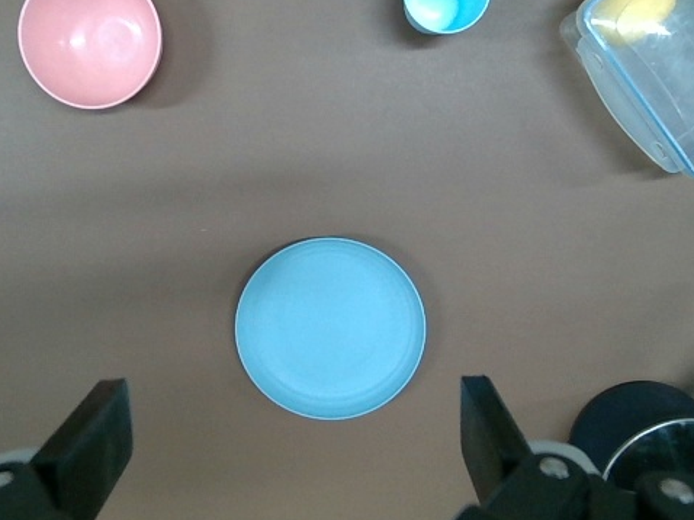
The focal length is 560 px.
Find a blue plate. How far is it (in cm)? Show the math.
Position in the image: (328, 328)
Edges: (235, 328), (426, 328)
Apparent size = 426 - 235 = 191 px
Actual size ≈ 20.2 cm
Depth = focal length · actual size / apparent size = 560 · 20.2 / 191 = 59.2 cm
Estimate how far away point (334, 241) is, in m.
0.59
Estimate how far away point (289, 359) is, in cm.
60.8
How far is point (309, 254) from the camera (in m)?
0.59
